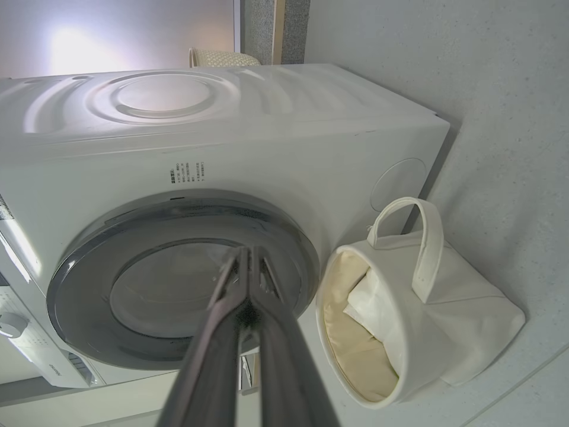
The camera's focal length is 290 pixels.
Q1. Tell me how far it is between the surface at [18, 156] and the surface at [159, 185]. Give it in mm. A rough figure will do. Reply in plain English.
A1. Measured in 3D, the distance from the surface at [18, 156] to the surface at [159, 185] is 153 mm.

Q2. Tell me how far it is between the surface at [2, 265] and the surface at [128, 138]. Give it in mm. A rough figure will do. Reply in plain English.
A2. Measured in 3D, the distance from the surface at [2, 265] to the surface at [128, 138] is 242 mm.

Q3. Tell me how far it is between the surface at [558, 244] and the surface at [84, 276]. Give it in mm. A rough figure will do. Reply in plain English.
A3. Measured in 3D, the distance from the surface at [558, 244] to the surface at [84, 276] is 551 mm.

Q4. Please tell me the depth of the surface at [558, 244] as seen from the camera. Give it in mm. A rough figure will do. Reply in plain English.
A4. The surface at [558, 244] appears at a camera distance of 331 mm.

